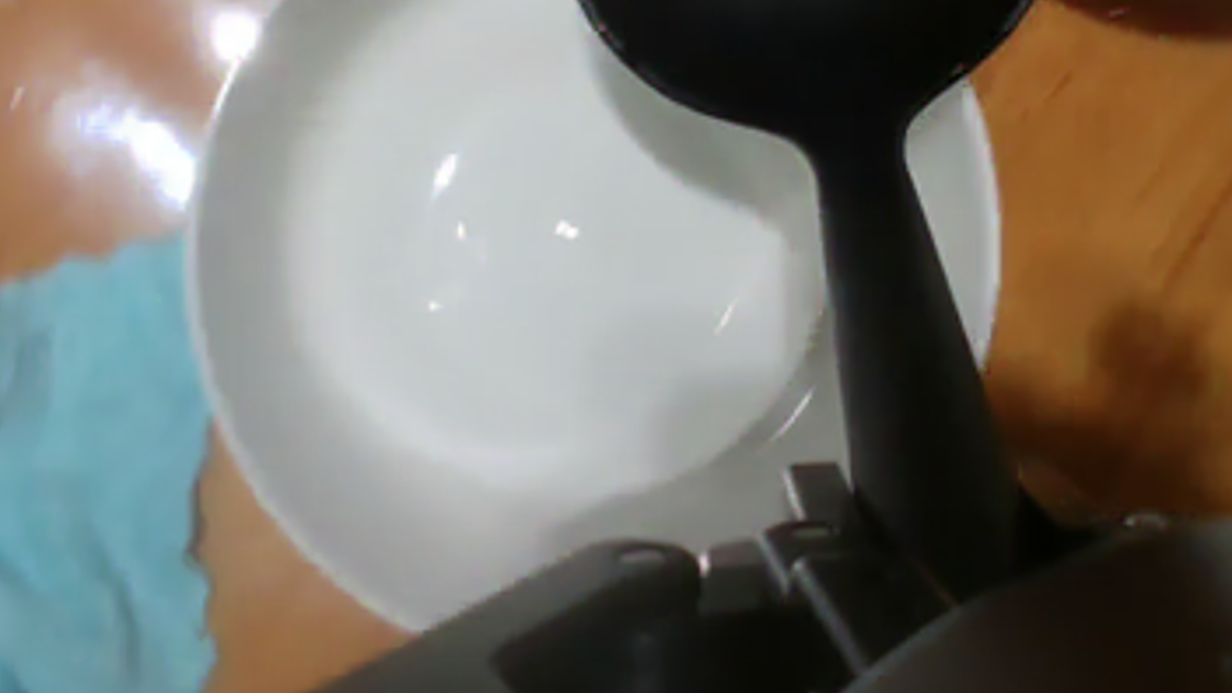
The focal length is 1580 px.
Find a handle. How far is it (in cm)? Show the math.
Location: (932, 474)
Edge pixels: (841, 389), (967, 347)
Size in the image = sqrt((967 - 841)^2 + (389 - 347)^2) = 133 px
Actual size ≈ 1.4 cm
Depth = focal length * actual size / size in the image = 1580 * 1.4 / 133 = 16.6 cm
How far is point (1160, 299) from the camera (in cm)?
45.3
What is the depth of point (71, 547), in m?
0.404
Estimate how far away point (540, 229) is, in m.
0.420
